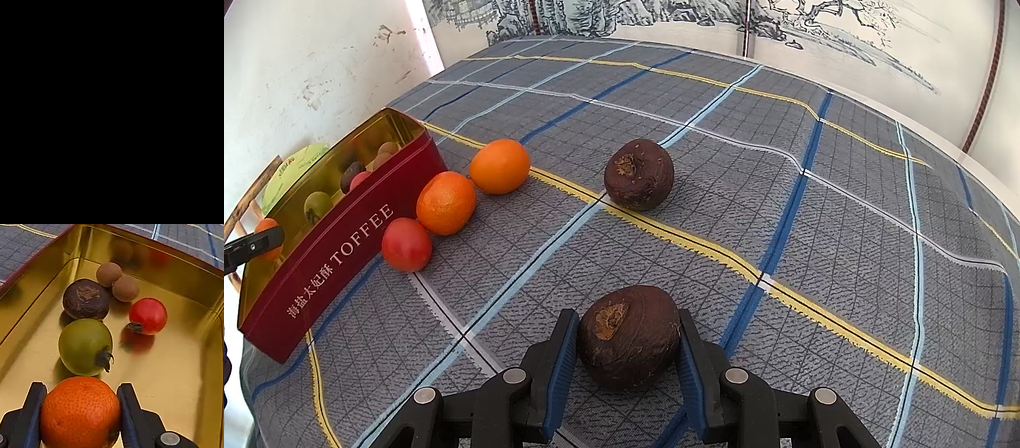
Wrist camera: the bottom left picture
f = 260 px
Input: How far back from the lens is the green fruit at x=85, y=347 (inches)? Digits only.
Output: 6.0
Input: Measure the red tomato at x=147, y=316 to the dark fruit at x=86, y=299, straight line. Answer in inches. Digits only.
Output: 1.9
Input: How far off is the green fruit at x=85, y=347 from the orange mandarin at x=80, y=419 (inches)? Digits only.
Output: 2.6
Input: Judging by the image, how wide do you think the red tomato at x=147, y=316 is (inches)? Digits only.
Output: 1.2
Input: Tell me how far into the scene the red tomato at x=147, y=316 sits, measured from the camera. Answer in inches. Digits only.
Output: 7.6
